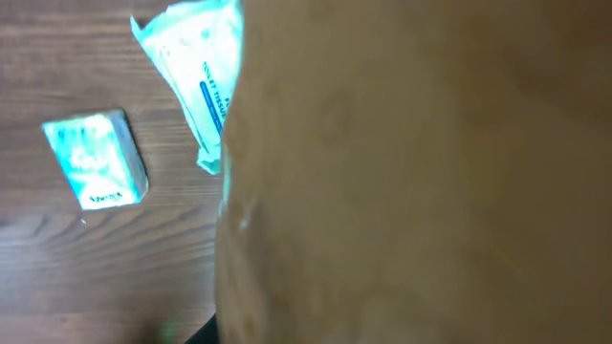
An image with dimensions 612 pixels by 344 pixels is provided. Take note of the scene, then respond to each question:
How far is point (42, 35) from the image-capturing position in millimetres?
225

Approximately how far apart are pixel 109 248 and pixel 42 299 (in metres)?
0.107

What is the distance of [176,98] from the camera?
9.67 inches

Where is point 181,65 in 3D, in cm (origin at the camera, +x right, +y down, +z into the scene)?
(-8.7, -7.4, 21.2)

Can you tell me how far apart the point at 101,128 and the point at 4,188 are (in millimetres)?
135

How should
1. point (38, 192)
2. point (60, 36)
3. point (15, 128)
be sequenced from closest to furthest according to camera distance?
point (60, 36) → point (15, 128) → point (38, 192)

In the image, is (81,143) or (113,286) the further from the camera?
(113,286)

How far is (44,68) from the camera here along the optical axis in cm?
23.4

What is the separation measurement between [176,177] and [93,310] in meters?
0.195

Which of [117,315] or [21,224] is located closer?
[21,224]

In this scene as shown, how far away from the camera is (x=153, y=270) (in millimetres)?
313

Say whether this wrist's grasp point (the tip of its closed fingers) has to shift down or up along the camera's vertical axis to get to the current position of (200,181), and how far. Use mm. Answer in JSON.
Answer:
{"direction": "up", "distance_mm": 26}

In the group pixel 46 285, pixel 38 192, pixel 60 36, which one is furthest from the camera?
pixel 46 285

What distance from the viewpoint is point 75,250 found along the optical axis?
0.986ft

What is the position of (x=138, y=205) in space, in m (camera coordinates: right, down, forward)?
(-0.155, 0.030, 0.283)

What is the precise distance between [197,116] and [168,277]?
0.187 meters

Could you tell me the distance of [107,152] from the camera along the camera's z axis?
232 mm

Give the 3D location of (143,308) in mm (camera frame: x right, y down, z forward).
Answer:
(-177, 146, 333)

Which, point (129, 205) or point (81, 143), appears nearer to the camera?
point (81, 143)

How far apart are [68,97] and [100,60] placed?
4.3cm

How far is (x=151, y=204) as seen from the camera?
283 millimetres

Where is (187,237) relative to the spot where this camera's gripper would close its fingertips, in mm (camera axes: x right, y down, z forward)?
(-114, 29, 203)

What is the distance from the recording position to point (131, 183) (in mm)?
245

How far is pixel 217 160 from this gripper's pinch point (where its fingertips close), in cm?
16.5

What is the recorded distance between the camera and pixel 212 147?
9.11 inches

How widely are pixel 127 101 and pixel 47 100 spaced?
2.48 inches
